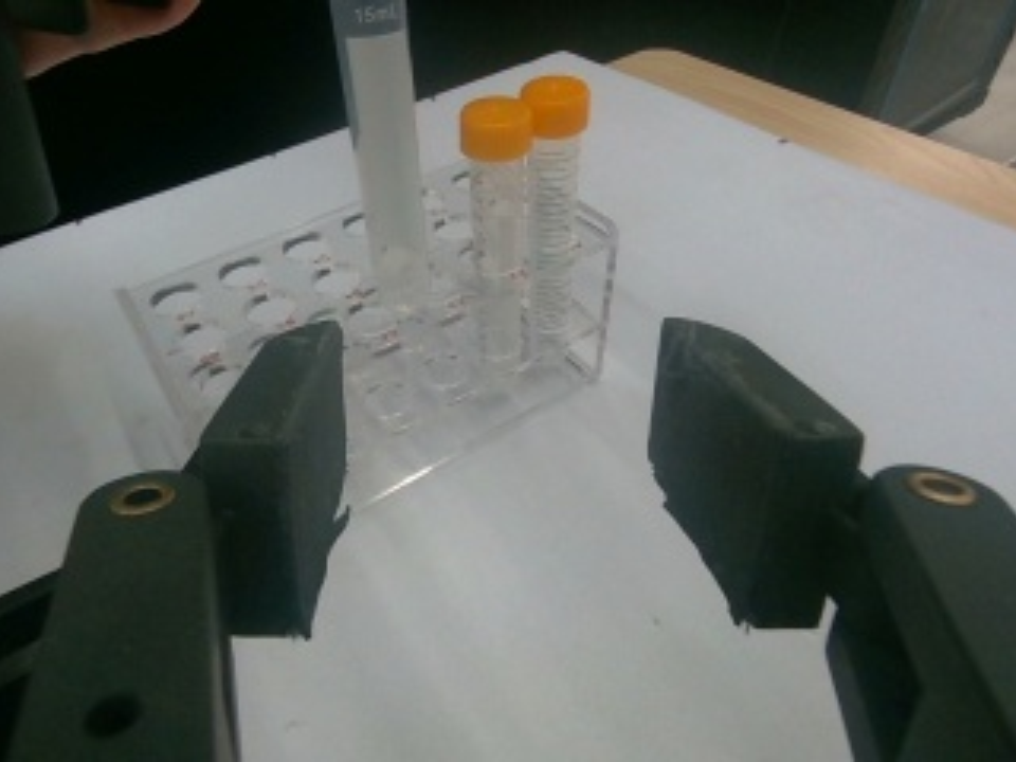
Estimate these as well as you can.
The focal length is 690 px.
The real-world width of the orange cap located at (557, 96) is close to 1.7 centimetres.
